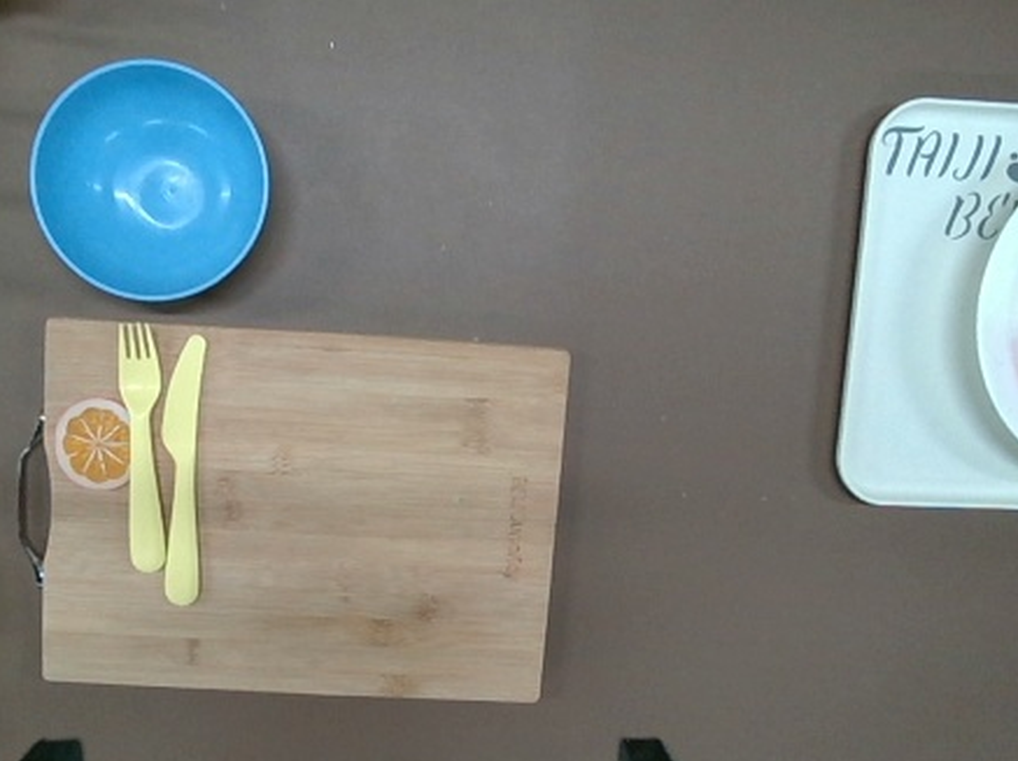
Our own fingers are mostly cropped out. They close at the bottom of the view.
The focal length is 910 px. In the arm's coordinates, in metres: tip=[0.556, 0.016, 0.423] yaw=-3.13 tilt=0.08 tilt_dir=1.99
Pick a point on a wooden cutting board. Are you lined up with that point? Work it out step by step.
Wooden cutting board: at (380, 471)
Going straight down, the gripper lands at: (372, 407)
Gap right in the picture ≈ 0.004 m
Gap up in the picture ≈ -0.041 m
Picture right, in the arm's axes = (cos(yaw), sin(yaw)) = (cos(-3.13), sin(-3.13)) = (-1.000, -0.012)
Picture up, in the arm's axes = (-sin(yaw), cos(yaw)) = (0.012, -1.000)
Move = gap right · picture right + gap up · picture up = 0.004 · (-1.000, -0.012) + (-0.041) · (0.012, -1.000) = (-0.004, 0.041) m
Goal = tip + move = (0.556, 0.016) + (-0.004, 0.041) = (0.552, 0.057) m
Distance to move = √((-0.004)² + 0.041²) = 0.041 m
Lined up (within 0.02 m)? 0.041 ≥ 0.02, so no
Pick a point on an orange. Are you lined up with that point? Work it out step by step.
Orange: at (94, 424)
Going straight down, the gripper lands at: (372, 407)
Gap right in the picture ≈ -0.176 m
Gap up in the picture ≈ -0.005 m
Picture right, in the arm's axes = (cos(yaw), sin(yaw)) = (cos(-3.13), sin(-3.13)) = (-1.000, -0.012)
Picture up, in the arm's axes = (-sin(yaw), cos(yaw)) = (0.012, -1.000)
Move = gap right · picture right + gap up · picture up = -0.176 · (-1.000, -0.012) + (-0.005) · (0.012, -1.000) = (0.176, 0.007) m
Goal = tip + move = (0.556, 0.016) + (0.176, 0.007) = (0.732, 0.023) m
Distance to move = √(0.176² + 0.007²) = 0.176 m
Lined up (within 0.02 m)? 0.176 ≥ 0.02, so no
